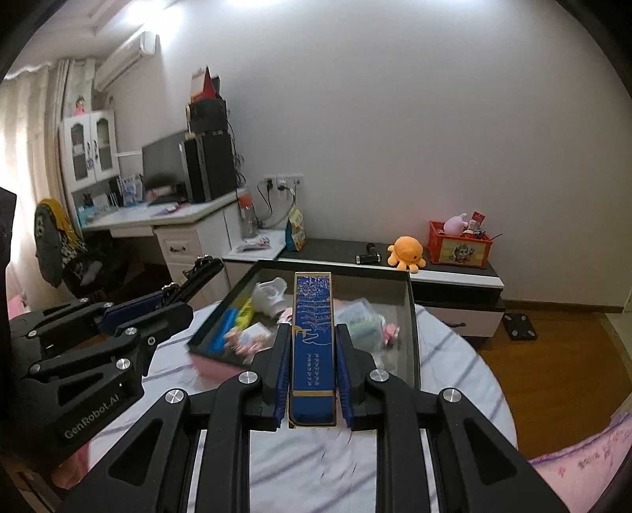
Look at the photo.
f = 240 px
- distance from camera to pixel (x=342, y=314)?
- That's 10.8 in.
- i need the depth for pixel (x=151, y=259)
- Somewhere near 80.0 in.
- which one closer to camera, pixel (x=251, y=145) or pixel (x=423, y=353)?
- Should be pixel (x=423, y=353).
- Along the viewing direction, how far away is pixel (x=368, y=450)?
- Around 7.6 in.
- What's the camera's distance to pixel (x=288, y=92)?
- 42.0 in, roughly.
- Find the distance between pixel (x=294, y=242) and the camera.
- It's about 51.0 in away.
